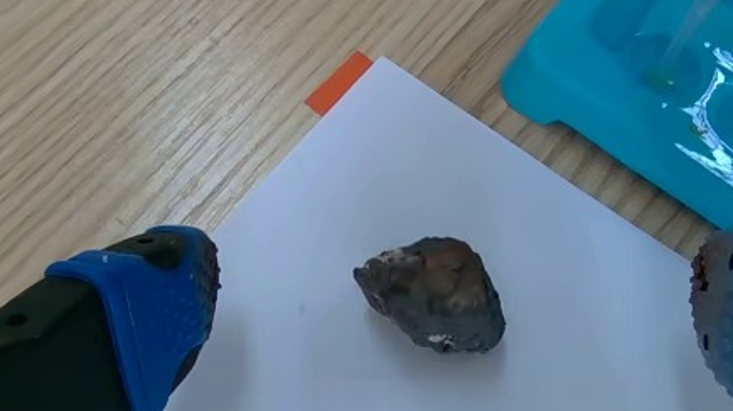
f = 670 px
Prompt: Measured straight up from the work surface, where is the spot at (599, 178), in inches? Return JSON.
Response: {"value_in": 0.0}

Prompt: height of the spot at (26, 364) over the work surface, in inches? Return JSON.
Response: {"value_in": 2.0}

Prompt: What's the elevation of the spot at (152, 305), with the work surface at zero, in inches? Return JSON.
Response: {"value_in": 1.5}

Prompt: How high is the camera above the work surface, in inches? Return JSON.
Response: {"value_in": 4.9}

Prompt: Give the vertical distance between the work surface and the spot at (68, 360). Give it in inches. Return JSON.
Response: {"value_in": 1.8}

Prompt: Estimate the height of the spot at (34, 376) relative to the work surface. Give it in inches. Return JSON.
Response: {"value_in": 2.0}

